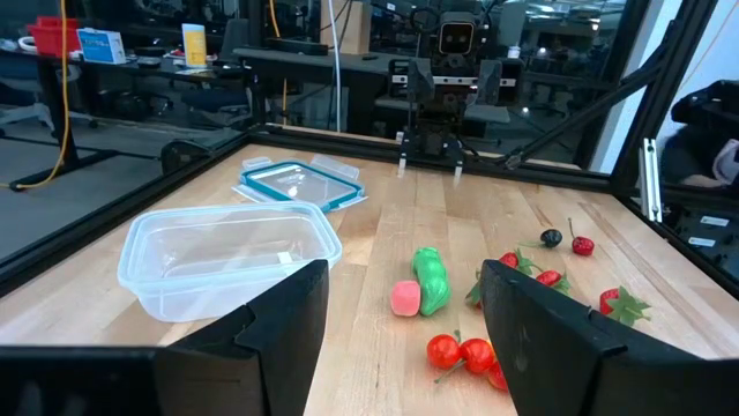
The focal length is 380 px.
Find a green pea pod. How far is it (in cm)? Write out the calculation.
Pixel: (430, 269)
Opposite edges: (420, 282), (447, 277)
Span in pixels = √((447 - 420)² + (282 - 277)²) = 27 px
True span ≈ 2.6 cm
Depth = focal length · true span / span in pixels = 380 · 2.6 / 27 = 36.6 cm
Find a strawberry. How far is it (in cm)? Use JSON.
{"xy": [621, 306], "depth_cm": 34.6}
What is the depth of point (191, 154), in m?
0.603
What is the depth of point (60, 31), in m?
1.874
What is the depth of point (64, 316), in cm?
29.1
